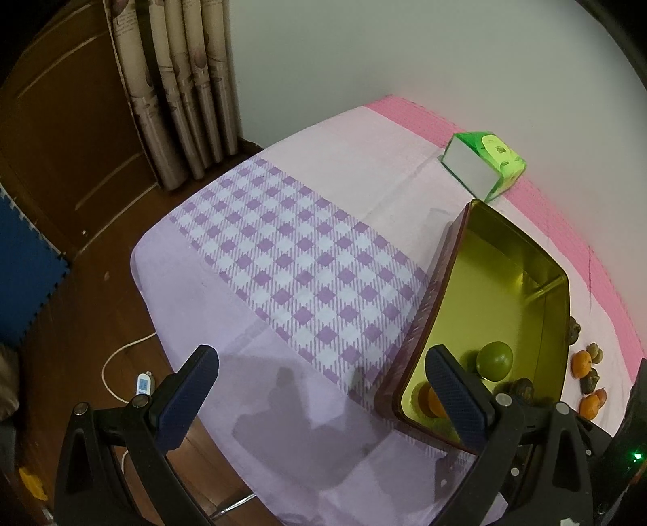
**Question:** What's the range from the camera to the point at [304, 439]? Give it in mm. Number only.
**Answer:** 162

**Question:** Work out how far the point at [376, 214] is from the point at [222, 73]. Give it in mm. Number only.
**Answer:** 903

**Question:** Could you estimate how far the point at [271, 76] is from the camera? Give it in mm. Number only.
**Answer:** 620

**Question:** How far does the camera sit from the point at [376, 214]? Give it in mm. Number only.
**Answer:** 263

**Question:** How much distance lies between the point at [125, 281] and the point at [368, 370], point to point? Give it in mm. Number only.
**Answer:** 977

